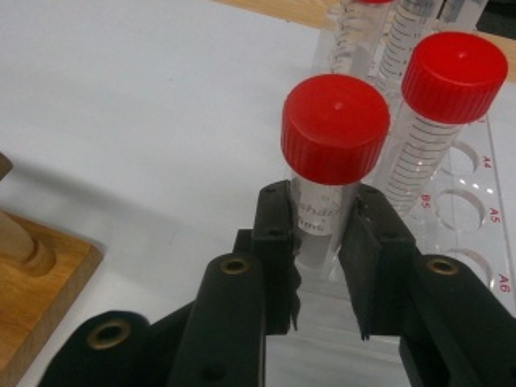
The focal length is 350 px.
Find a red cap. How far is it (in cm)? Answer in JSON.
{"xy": [334, 120], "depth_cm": 5.5}
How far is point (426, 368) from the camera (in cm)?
6.7
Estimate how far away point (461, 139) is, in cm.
14.0
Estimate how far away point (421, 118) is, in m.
0.08
